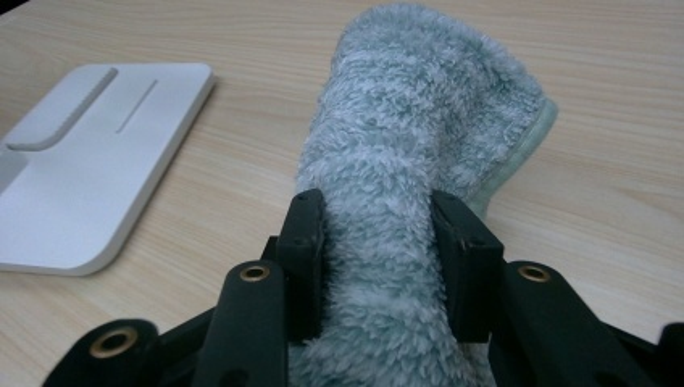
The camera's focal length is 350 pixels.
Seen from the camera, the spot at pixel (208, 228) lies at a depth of 18.2 centimetres.
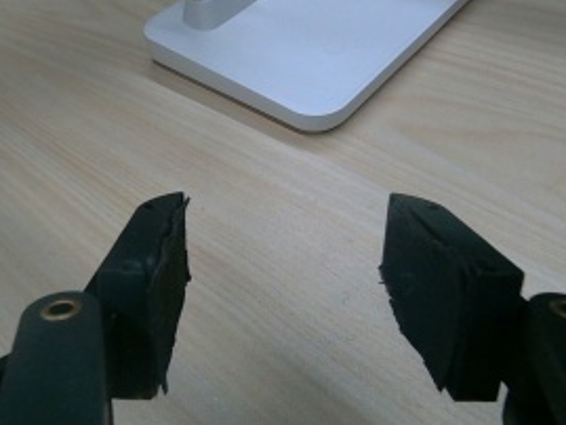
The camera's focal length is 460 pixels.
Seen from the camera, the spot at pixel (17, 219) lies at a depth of 17.8 centimetres.
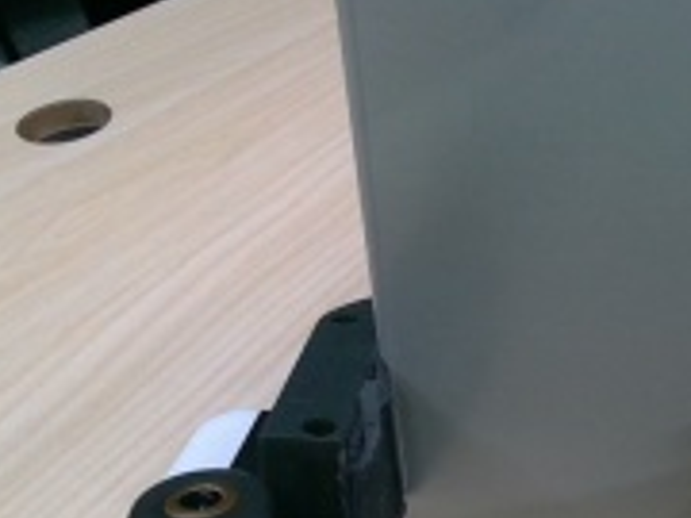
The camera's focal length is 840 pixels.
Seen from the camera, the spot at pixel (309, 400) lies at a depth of 8.1 centimetres.
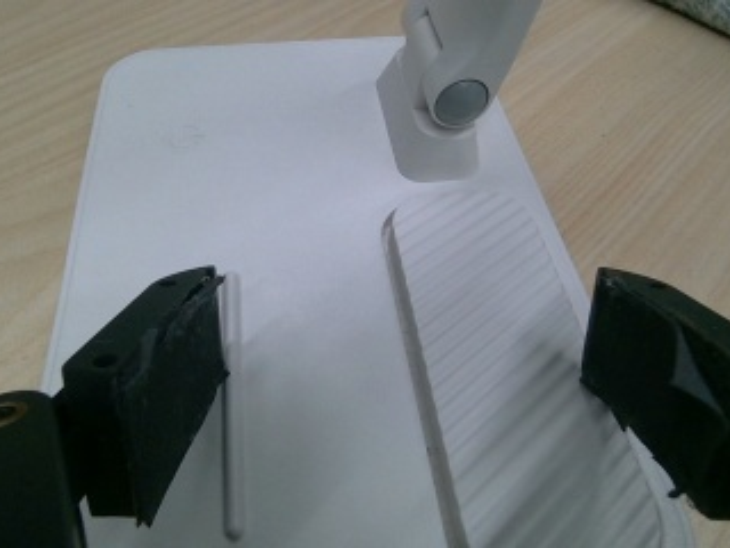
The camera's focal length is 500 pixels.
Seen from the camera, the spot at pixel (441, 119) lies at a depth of 13.7 centimetres.
